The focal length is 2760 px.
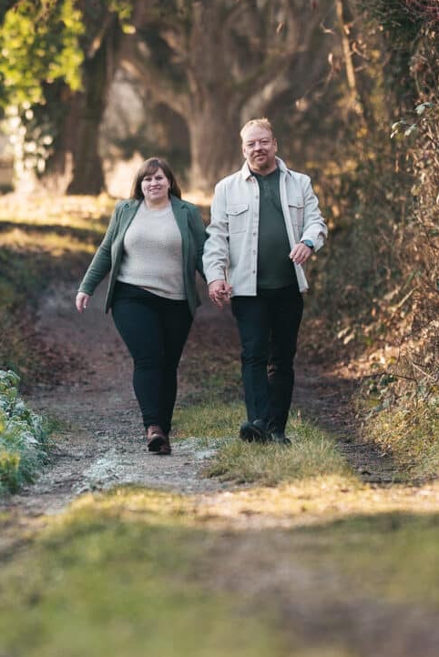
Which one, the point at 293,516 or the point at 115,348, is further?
the point at 115,348

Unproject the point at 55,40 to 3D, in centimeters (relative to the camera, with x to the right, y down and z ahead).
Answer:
(-276, -483, 4629)

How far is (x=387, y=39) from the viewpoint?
1112 inches

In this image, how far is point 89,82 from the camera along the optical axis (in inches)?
2268

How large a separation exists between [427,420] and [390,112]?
11.8 meters

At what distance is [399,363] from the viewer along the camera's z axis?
21.6m

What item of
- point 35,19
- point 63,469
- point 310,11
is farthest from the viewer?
point 310,11

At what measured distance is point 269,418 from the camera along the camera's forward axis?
58.1 feet

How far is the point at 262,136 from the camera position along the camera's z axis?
17.3m

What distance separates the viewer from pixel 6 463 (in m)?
15.5

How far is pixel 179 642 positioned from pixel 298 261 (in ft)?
28.0

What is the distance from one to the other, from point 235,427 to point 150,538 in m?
8.87

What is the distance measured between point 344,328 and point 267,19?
40.2 m

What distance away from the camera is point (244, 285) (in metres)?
17.4

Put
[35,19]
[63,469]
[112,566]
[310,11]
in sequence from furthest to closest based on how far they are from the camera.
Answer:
[310,11], [35,19], [63,469], [112,566]

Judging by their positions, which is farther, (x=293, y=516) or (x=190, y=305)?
(x=190, y=305)

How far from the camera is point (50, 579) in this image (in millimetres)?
10365

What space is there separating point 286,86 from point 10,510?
194 ft

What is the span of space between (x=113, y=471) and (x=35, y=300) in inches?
758

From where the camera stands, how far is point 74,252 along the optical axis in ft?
137

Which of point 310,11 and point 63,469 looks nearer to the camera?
point 63,469

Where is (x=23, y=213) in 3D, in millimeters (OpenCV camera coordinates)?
(-3609, -2119, 50746)

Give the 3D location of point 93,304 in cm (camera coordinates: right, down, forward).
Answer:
(-174, -33, 3795)
